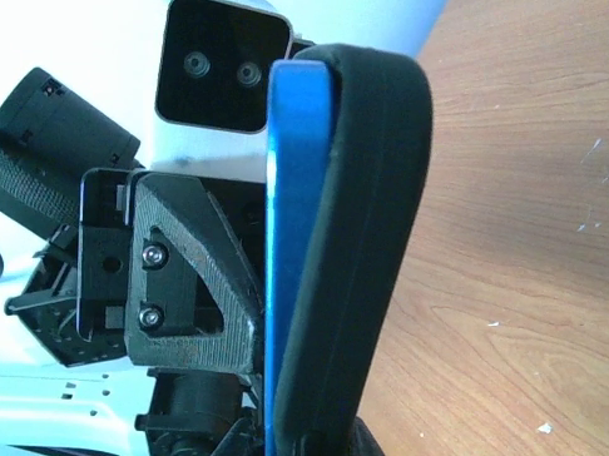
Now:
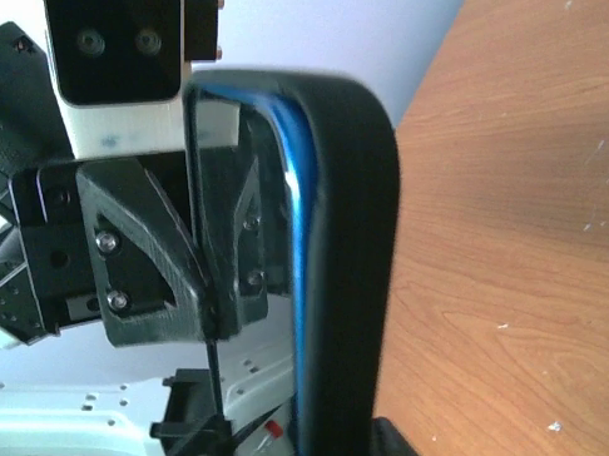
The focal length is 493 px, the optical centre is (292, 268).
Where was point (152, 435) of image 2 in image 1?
[137, 427]
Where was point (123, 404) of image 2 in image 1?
[105, 393]
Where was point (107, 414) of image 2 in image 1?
[88, 403]
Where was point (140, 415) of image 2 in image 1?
[125, 406]
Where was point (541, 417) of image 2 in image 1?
[532, 418]
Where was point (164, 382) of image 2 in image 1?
[149, 372]
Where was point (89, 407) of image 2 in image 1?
[69, 396]
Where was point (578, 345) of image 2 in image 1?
[570, 347]
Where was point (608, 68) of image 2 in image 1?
[606, 64]
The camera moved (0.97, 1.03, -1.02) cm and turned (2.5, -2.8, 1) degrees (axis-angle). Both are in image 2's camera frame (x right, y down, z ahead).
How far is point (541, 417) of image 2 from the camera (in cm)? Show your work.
In image 1: (532, 418)
Lens distortion: small
Without the rotation = (532, 418) rotated by (-2.5, 2.8, -1) degrees = (569, 441)
Disparity in x = 569 − 541 = 28 px
Pixels from centre = 569 − 292 = 277 px
Depth = (focal length × move right − pixels from centre × move ahead) ÷ disparity = (493 × 0.97 − 277 × (-1.02)) ÷ 28 = (478.21 − (-282.54)) ÷ 28 = 760.75 ÷ 28 = 27.2 cm
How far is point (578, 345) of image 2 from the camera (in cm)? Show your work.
In image 1: (570, 347)
Lens distortion: small
Without the rotation = (570, 347) rotated by (-2.5, 2.8, -1) degrees = (607, 367)
Disparity in x = 607 − 578 = 29 px
Pixels from centre = 607 − 292 = 315 px
Depth = (focal length × move right − pixels from centre × move ahead) ÷ disparity = (493 × 0.97 − 315 × (-1.02)) ÷ 29 = (478.21 − (-321.3)) ÷ 29 = 799.51 ÷ 29 = 27.6 cm
